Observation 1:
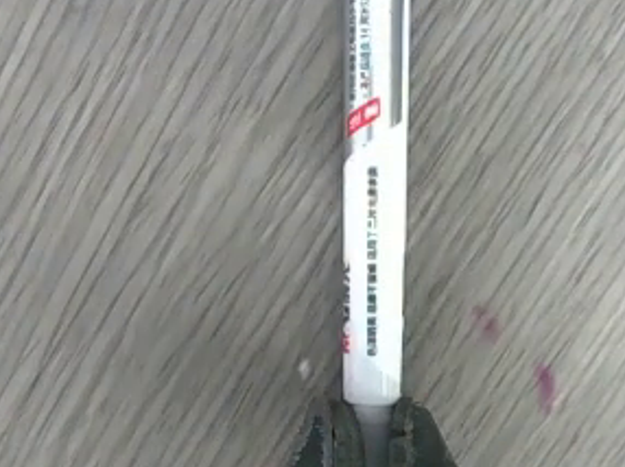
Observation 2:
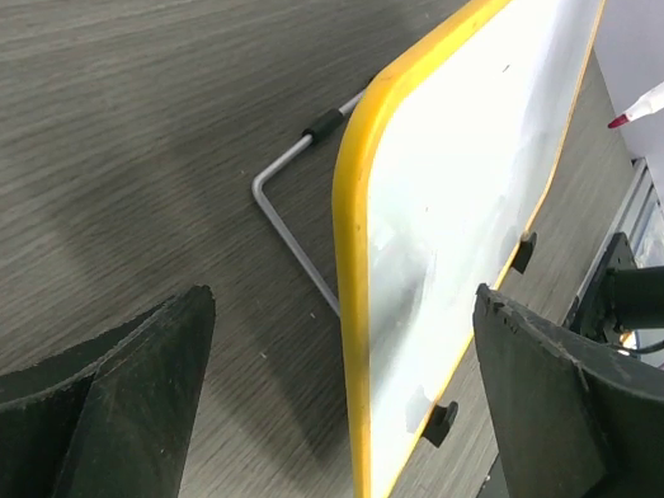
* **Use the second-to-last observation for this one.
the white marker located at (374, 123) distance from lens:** 5.4 in
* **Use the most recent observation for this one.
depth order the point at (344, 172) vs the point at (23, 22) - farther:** the point at (23, 22)
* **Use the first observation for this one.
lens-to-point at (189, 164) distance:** 6.1 in
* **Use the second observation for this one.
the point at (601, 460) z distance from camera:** 3.0 in
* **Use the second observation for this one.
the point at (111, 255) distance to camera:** 7.5 in
